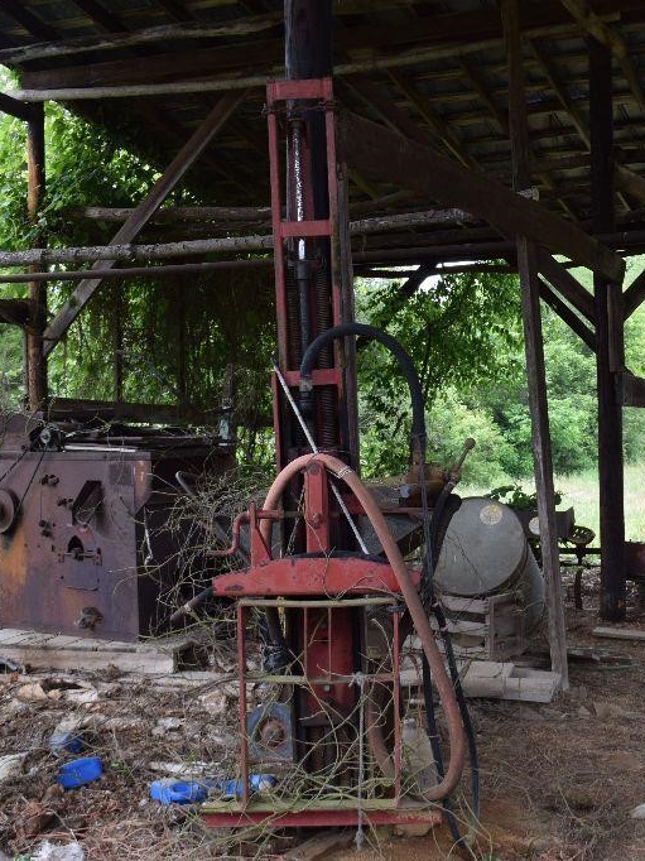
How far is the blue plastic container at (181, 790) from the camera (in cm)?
414.8
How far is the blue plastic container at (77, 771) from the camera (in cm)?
449.2
